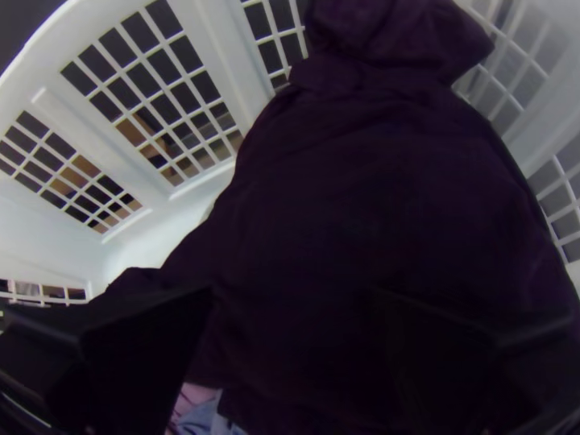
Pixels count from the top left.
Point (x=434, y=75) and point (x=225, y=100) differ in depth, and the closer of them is point (x=434, y=75).
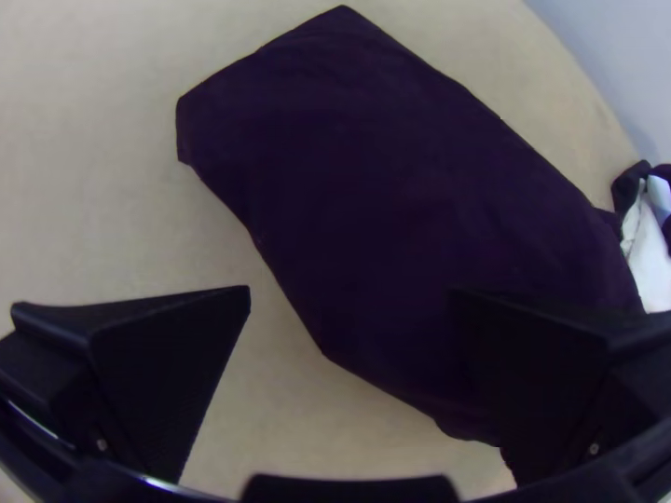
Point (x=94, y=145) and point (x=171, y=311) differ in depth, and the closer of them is point (x=171, y=311).
